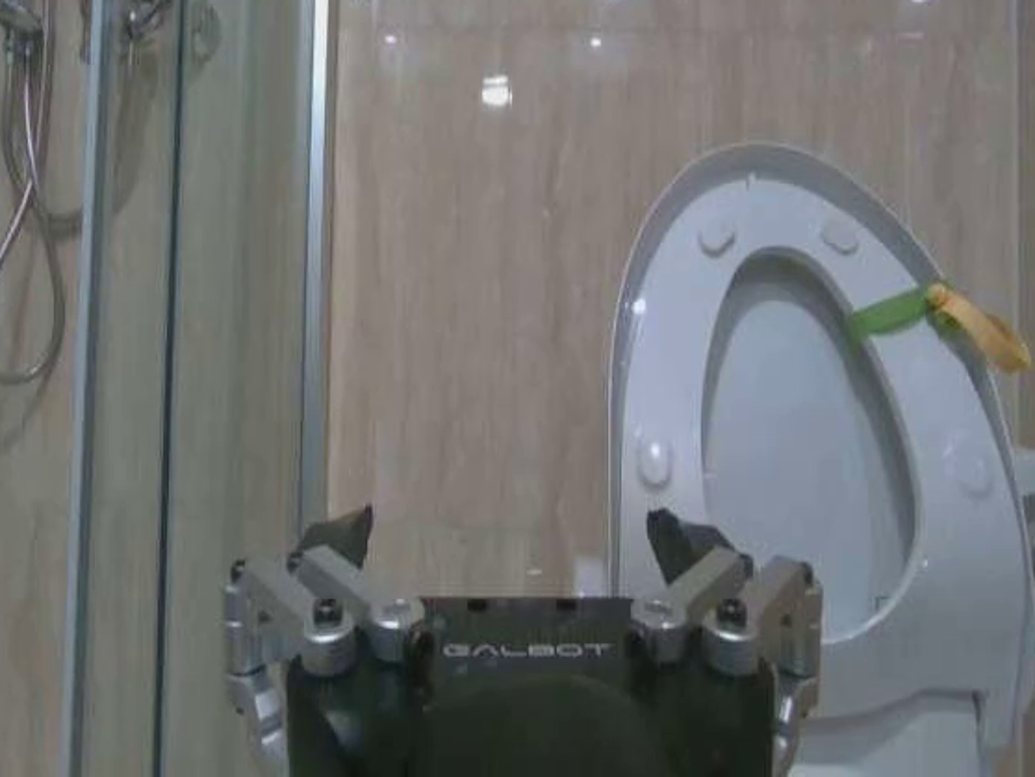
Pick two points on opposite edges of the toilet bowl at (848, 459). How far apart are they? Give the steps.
Real span ≈ 37.7 cm
Opposite edges: (611, 459), (1011, 459)
Span in pixels = 1011 - 611 = 400 px
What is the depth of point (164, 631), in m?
0.549
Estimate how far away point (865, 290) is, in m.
0.626
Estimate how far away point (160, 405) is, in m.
0.573
